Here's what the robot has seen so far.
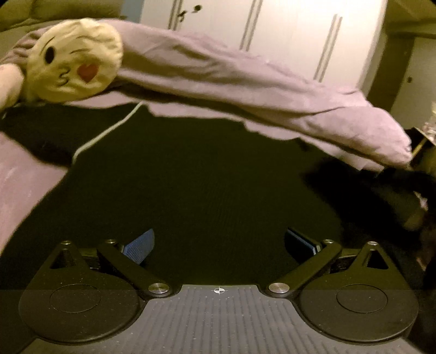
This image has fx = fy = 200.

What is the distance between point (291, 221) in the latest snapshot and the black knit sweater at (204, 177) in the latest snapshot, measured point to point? around 11.7cm
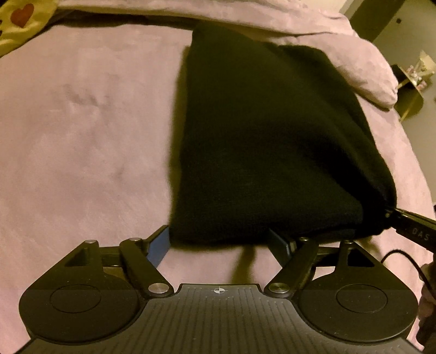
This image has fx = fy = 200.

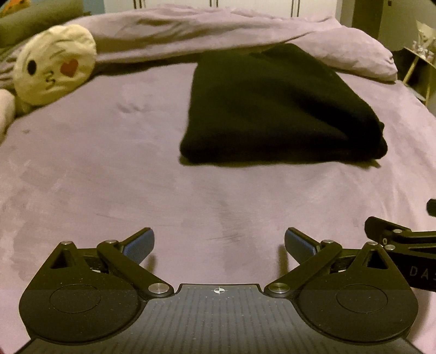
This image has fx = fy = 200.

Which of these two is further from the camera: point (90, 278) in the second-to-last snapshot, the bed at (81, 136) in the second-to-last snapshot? the bed at (81, 136) in the second-to-last snapshot
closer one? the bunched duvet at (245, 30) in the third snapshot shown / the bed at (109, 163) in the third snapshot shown the bed
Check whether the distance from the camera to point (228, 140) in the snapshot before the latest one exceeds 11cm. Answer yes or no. yes
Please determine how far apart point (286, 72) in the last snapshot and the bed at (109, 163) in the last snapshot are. around 27.2cm
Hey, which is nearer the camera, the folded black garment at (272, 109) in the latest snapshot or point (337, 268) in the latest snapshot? point (337, 268) in the latest snapshot
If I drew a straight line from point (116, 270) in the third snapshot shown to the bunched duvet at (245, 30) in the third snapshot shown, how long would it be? around 61.3cm
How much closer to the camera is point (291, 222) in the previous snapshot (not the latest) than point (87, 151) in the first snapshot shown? 8.0cm
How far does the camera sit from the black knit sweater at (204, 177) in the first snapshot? around 24.8cm
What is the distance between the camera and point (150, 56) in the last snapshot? around 46.1cm
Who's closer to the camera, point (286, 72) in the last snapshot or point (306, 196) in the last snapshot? point (306, 196) in the last snapshot
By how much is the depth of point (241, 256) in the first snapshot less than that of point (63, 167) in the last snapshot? 4.1cm
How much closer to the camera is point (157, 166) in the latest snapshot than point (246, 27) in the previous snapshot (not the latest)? 11.3cm
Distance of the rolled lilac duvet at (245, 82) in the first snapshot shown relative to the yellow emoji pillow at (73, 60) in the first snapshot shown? around 46.6cm
